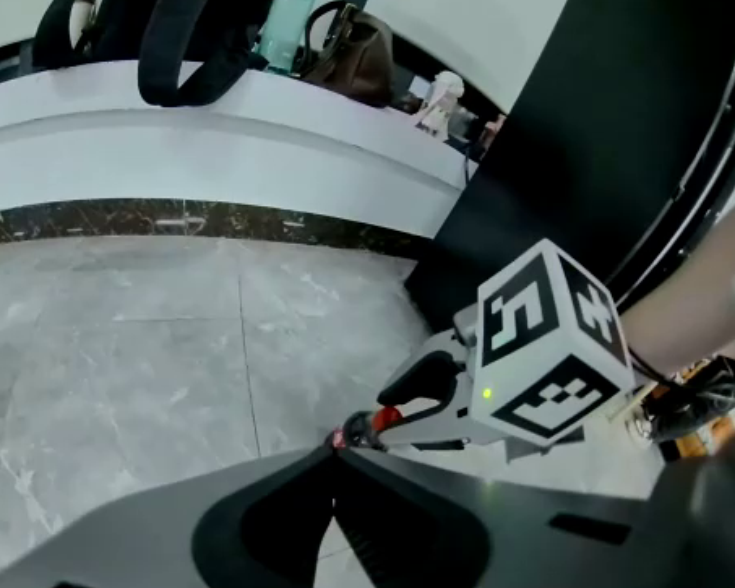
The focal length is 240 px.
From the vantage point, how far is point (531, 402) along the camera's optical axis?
0.100 m

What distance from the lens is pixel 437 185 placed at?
0.737 metres

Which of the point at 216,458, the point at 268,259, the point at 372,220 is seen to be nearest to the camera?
the point at 216,458

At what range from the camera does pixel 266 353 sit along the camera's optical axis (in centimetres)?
39.9

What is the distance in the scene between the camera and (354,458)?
0.290ft

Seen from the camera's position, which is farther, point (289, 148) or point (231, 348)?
point (289, 148)

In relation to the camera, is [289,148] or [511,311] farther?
[289,148]

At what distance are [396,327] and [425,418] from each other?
43.2cm

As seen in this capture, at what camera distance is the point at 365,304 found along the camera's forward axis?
622 millimetres

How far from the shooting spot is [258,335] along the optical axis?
0.418 metres

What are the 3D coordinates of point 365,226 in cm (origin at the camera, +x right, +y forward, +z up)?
(-0.3, 75.0, 20.6)

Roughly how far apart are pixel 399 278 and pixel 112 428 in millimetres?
786

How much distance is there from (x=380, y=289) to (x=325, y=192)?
11.91 inches

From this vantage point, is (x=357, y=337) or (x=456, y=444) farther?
(x=357, y=337)

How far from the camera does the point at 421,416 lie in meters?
0.181

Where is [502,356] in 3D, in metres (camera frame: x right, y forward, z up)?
(0.072, 0.122, -0.031)

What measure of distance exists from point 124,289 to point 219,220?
286 millimetres

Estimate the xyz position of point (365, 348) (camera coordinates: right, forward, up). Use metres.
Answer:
(-0.002, 0.513, -0.115)

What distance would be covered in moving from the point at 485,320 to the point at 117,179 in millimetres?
702

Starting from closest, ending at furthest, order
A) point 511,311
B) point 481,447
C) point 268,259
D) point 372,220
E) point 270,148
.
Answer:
point 511,311, point 481,447, point 270,148, point 268,259, point 372,220

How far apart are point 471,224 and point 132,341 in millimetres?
742

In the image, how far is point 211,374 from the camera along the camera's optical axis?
1.062 feet

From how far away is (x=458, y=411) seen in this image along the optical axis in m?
0.161
